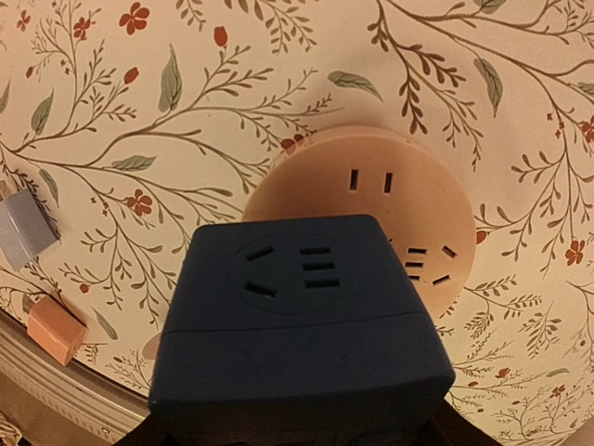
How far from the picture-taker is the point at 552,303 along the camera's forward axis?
6.26 inches

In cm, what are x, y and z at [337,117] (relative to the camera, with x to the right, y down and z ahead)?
(1.7, -4.5, 13.1)

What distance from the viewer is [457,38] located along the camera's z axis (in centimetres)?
11.1

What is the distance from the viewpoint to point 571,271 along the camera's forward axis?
0.15m

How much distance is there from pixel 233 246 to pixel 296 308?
0.03m

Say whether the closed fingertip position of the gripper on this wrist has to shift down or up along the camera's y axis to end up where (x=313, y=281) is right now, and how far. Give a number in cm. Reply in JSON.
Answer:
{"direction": "up", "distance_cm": 3.9}

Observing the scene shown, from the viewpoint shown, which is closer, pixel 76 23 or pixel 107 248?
pixel 76 23

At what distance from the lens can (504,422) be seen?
8.39 inches

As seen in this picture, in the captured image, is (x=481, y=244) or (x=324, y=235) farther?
(x=481, y=244)

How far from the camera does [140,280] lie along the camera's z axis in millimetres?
175

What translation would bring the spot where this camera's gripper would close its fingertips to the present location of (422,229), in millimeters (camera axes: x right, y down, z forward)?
(47, -49, 22)

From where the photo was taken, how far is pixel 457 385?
0.628 ft

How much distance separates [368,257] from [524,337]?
0.18 meters

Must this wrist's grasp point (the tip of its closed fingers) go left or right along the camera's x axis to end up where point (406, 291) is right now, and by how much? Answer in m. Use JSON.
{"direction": "right", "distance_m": 0.023}

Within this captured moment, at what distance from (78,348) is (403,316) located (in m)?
0.27

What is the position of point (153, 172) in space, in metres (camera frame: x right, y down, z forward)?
(-0.073, -0.025, 0.148)

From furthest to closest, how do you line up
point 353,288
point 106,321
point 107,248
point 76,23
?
point 106,321 → point 107,248 → point 76,23 → point 353,288

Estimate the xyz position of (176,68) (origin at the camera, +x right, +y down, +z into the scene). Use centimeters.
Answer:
(-5.6, -7.0, 12.7)

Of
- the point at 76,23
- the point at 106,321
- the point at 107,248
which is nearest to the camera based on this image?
the point at 76,23

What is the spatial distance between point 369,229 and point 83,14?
17.7 cm

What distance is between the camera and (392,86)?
124mm

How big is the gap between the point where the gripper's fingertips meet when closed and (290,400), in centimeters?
5.0

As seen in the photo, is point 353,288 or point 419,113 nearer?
point 353,288

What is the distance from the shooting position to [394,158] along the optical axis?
10.7 centimetres

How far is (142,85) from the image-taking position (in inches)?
5.16

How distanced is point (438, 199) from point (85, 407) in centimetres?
39.6

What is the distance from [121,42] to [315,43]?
9.6 centimetres
